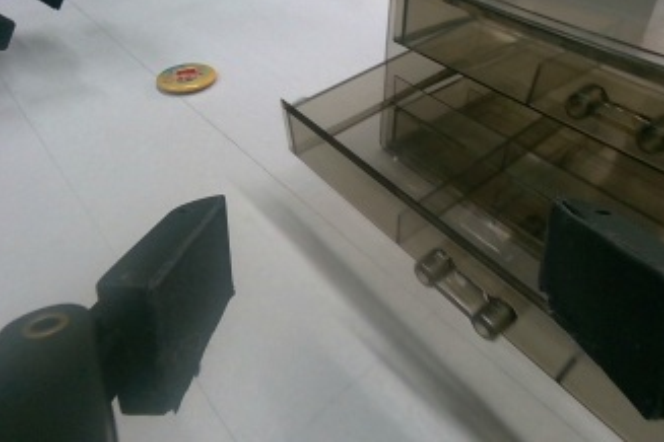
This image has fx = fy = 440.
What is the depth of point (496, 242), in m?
0.217
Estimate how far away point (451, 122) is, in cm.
22.5
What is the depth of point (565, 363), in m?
0.130
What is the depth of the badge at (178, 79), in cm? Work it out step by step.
True size ≈ 4.4 cm
Edge pixels: (157, 79), (216, 79)
Size in pixels = 216 − 157 = 59 px
Depth = focal length × true size ÷ size in pixels = 440 × 4.4 ÷ 59 = 32.8 cm
